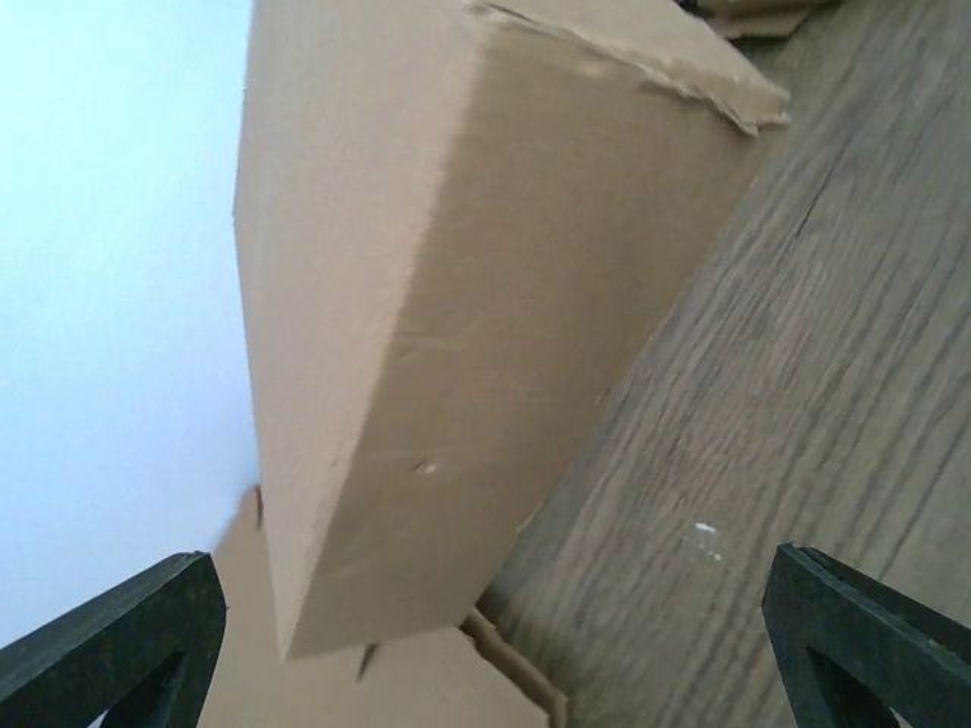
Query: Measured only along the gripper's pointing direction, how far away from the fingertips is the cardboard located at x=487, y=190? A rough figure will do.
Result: About 3cm.
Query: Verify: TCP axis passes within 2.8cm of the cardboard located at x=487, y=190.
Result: No.
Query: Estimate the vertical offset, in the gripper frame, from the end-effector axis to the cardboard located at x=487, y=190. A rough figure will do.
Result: Up by 6cm.
